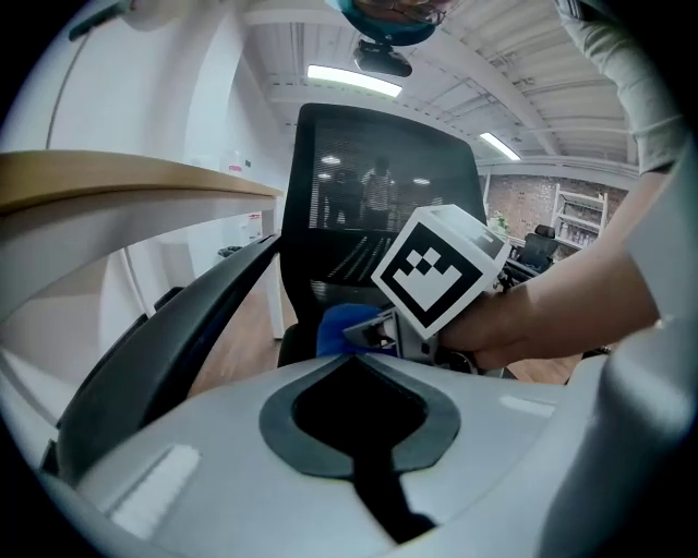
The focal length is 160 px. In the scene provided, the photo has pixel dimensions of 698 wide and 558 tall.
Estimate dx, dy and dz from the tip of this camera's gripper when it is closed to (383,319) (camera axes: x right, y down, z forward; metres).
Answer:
(0.023, -0.011, 0.040)

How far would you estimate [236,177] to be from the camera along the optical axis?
22.8cm

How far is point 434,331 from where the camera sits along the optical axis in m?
0.095

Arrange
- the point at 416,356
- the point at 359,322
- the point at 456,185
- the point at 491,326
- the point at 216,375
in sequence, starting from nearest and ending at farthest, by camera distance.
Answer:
the point at 491,326 < the point at 416,356 < the point at 359,322 < the point at 456,185 < the point at 216,375

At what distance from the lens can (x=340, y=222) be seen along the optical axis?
0.975 feet

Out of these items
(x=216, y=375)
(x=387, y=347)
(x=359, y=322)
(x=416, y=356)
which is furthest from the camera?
(x=216, y=375)

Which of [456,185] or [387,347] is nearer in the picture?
[387,347]

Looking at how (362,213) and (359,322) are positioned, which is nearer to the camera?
(359,322)

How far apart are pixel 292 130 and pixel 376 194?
5373 millimetres

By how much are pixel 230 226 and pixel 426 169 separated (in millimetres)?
1843

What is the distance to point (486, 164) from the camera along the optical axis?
10.918 ft

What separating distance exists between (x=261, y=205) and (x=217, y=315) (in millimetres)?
465

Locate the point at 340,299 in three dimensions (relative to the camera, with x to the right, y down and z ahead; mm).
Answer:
(-20, 51, 349)

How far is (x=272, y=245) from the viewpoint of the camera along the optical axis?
215mm

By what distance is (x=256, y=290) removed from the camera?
4.439ft

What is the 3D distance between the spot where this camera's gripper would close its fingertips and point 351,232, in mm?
238

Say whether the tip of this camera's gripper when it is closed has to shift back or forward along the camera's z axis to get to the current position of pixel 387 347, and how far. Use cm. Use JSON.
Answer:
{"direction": "forward", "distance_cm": 4.8}

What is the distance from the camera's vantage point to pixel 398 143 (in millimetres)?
324

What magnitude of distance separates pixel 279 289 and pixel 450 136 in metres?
0.893

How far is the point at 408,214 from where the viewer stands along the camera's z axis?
0.334 metres

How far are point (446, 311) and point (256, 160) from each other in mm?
3555

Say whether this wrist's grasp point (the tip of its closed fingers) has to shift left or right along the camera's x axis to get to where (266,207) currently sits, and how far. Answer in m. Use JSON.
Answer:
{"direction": "left", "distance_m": 0.291}

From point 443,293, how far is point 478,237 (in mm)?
46

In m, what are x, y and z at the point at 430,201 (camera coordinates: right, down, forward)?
(0.184, -0.171, 0.339)

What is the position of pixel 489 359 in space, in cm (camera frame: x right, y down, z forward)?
(10.2, 6.2, 9.2)

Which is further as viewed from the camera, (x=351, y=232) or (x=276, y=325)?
(x=276, y=325)

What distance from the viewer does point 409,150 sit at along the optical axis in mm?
329
